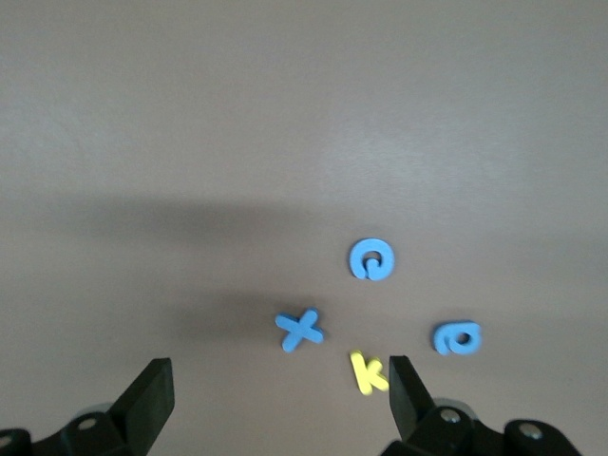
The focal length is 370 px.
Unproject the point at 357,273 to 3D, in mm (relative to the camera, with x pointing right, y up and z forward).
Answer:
(37, -32, 267)

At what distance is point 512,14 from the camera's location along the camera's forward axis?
9.91 inches

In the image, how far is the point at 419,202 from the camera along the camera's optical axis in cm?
26.8

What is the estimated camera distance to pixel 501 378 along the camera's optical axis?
0.282 m

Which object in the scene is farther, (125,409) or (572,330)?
(572,330)

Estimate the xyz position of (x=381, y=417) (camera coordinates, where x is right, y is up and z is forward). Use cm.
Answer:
(5.9, -14.8, 28.7)

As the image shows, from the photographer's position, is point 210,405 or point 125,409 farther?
point 210,405

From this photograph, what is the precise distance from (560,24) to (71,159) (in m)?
0.360

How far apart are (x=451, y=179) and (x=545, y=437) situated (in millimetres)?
200

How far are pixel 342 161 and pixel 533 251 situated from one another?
0.157 metres

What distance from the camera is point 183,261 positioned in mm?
275

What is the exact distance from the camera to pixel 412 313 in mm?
277

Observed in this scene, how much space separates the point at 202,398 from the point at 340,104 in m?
0.247

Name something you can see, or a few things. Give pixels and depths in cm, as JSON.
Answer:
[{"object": "yellow letter", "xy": [368, 372], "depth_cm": 27.5}, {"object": "round blue letter", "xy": [371, 259], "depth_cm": 26.6}]

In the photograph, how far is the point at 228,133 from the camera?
0.264 metres

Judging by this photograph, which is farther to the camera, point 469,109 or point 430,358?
point 430,358

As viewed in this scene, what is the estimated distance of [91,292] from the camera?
280mm

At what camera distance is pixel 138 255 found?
27.6 centimetres
